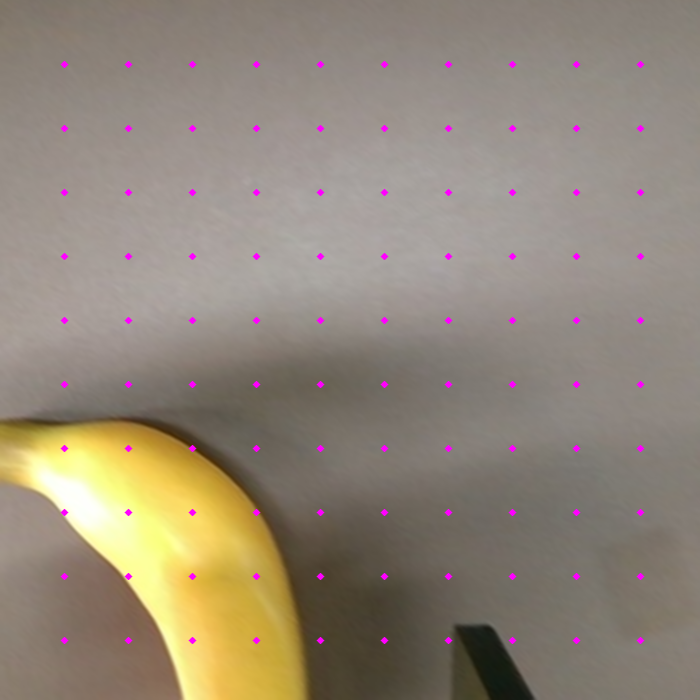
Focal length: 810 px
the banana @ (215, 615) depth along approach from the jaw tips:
4 centimetres.
